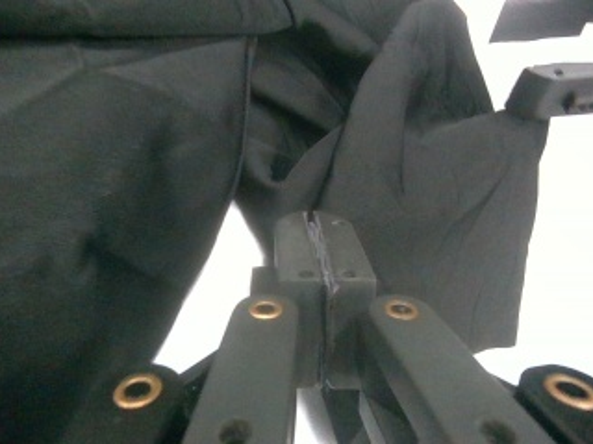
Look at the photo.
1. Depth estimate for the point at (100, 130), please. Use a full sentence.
The point at (100, 130) is at a depth of 3.0 in.
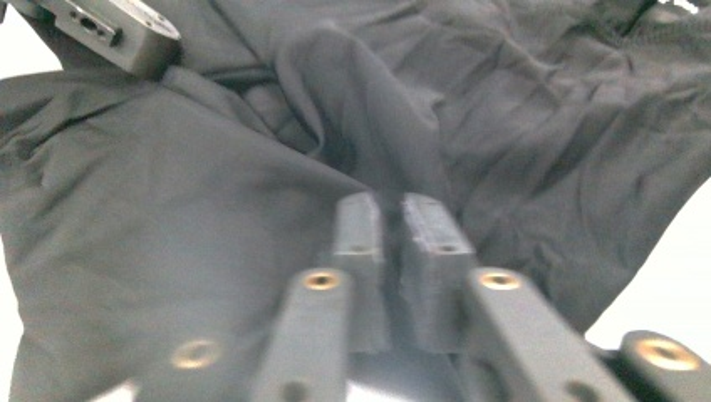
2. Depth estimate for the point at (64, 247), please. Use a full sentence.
The point at (64, 247) is at a depth of 4.3 in.
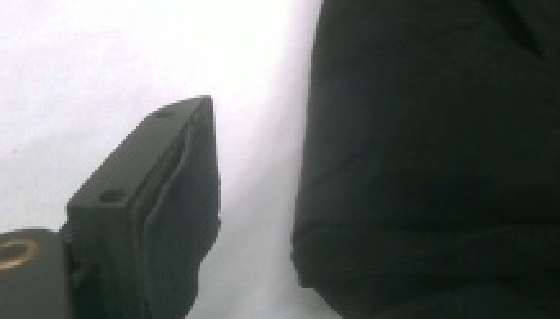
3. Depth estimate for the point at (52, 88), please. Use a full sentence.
The point at (52, 88) is at a depth of 5.6 in.
